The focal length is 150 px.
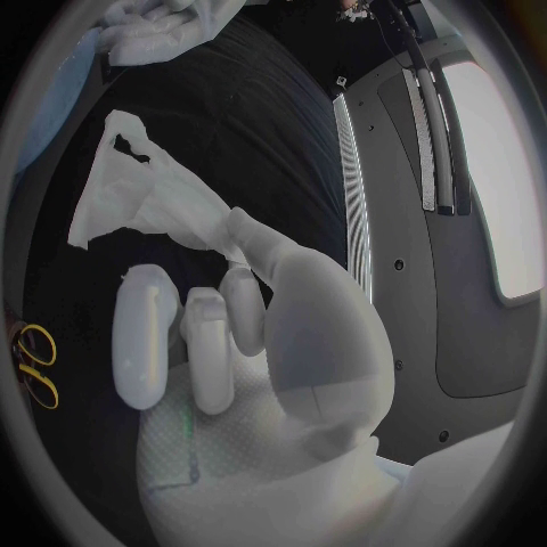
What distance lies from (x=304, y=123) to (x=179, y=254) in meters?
1.427

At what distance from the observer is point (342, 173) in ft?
5.046

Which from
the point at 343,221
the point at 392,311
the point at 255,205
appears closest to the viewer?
the point at 255,205

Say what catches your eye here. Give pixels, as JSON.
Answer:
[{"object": "white sheet mask", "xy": [148, 199]}]

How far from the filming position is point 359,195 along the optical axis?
1.389 meters

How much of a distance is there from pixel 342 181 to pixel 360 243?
619 mm

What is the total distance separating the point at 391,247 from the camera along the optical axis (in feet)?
3.605

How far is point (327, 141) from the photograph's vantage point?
140.4cm

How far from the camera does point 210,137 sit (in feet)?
1.983

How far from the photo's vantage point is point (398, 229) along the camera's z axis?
1.059m

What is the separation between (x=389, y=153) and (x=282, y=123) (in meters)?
1.187

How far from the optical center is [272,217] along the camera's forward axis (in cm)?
83.8

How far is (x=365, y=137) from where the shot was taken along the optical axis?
4.513ft

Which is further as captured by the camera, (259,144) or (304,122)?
(304,122)

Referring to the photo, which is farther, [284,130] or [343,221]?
[343,221]

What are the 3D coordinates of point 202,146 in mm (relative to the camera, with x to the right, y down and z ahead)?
(-311, -471, 579)

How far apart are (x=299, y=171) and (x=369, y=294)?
1030mm

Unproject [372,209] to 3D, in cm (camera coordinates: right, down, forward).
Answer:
(102.3, -51.2, 128.0)
